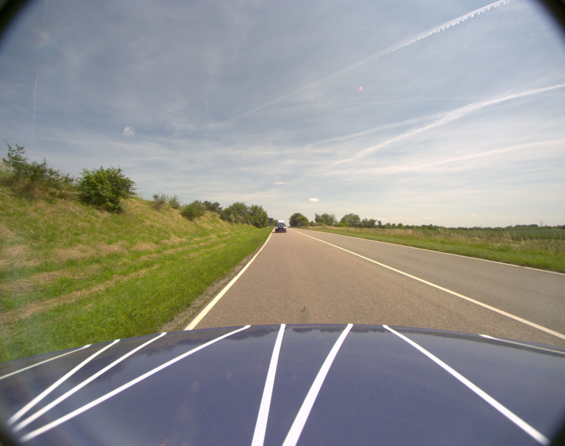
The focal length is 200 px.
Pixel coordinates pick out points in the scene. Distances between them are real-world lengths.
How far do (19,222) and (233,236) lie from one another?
53.2 ft

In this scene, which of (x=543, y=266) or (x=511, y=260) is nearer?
(x=543, y=266)

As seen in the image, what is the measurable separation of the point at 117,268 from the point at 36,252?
72.6 inches

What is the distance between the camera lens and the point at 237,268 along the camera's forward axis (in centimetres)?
759

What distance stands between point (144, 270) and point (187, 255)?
3.06 meters

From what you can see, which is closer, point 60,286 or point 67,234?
point 60,286

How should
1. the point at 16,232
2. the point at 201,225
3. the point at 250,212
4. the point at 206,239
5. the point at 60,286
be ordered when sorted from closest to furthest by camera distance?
1. the point at 60,286
2. the point at 16,232
3. the point at 206,239
4. the point at 201,225
5. the point at 250,212

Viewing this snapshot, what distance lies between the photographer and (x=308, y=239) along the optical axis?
60.9 feet

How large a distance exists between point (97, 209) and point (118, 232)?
69.9 inches

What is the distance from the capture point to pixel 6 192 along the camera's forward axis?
6.73m

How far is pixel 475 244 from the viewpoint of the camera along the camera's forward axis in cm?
1019

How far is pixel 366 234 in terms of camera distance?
2238cm

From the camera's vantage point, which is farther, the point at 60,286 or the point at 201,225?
the point at 201,225

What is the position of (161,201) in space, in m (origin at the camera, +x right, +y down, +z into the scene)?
(-8.94, -1.75, 14.54)

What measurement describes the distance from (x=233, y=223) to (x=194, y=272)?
2754 centimetres

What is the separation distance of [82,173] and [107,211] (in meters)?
1.91

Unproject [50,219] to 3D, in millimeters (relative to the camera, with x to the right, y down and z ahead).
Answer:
(-8349, -211, 7092)

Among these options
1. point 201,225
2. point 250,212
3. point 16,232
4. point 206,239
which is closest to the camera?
point 16,232

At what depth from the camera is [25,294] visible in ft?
13.8

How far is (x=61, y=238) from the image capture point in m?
6.52

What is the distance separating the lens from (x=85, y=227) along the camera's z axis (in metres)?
7.72

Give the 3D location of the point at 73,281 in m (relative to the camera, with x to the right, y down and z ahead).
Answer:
(-5.48, 1.47, 5.17)

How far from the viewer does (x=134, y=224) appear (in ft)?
34.4
